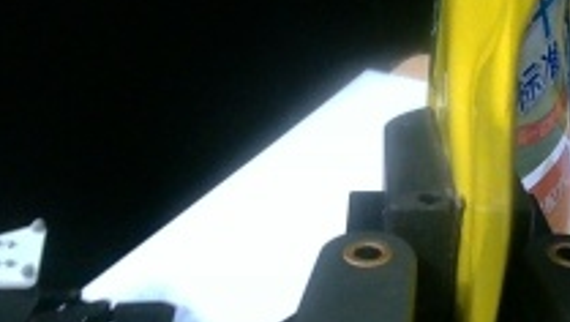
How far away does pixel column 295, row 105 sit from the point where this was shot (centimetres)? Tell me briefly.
Relative to the camera, pixel column 295, row 105 sits at a depth of 137.8 cm.
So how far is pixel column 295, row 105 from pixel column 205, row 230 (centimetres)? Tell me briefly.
The distance of pixel column 295, row 105 from pixel column 205, row 230 is about 86.9 cm.
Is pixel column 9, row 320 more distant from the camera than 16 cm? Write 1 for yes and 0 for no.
1
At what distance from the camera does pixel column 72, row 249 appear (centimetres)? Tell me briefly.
Measured from the camera, pixel column 72, row 249 is 115.2 cm away.
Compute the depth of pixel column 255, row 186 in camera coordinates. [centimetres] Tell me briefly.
The distance from the camera to pixel column 255, row 186 is 56.0 cm.
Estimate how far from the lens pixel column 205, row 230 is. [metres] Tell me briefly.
In camera coordinates, pixel column 205, row 230 has a depth of 0.535 m.
